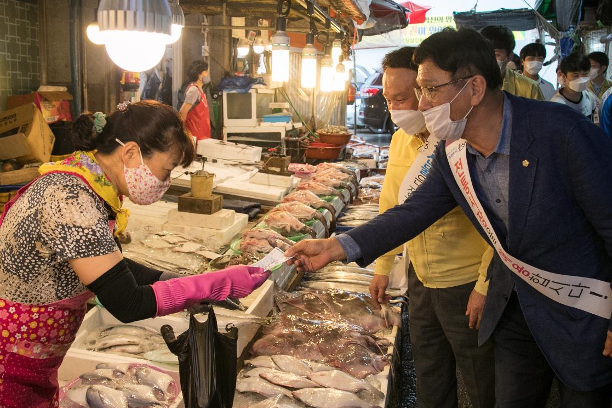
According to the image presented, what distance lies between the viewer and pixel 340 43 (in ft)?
33.1

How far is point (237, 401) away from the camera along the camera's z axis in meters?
2.94

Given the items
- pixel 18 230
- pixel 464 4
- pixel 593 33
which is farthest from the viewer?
pixel 464 4

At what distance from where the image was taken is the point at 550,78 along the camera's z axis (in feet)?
86.6

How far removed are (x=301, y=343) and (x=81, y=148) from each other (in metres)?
1.91

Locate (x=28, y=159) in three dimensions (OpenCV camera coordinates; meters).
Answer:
(-2.94, -0.47, 6.09)

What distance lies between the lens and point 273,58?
280 inches

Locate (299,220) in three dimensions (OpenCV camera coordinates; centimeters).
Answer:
(-6, 15, 532)

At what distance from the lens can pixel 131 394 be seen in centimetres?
263

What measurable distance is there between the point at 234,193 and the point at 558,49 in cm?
1199

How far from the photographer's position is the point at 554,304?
2423mm

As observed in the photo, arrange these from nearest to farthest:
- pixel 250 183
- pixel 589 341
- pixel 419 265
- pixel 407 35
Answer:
pixel 589 341 → pixel 419 265 → pixel 250 183 → pixel 407 35

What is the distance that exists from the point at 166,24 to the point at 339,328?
7.51ft

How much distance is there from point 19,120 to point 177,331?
3.97 m

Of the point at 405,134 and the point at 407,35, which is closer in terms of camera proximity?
the point at 405,134

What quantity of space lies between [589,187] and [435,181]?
2.94 ft

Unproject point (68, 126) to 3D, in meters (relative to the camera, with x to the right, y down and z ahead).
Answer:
(-2.79, -0.91, 6.75)

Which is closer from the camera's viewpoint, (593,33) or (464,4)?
(593,33)

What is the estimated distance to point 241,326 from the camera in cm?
331

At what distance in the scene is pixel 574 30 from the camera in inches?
555

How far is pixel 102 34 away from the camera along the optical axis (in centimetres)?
216

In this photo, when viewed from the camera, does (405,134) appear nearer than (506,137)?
No

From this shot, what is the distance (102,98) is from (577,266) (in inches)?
266
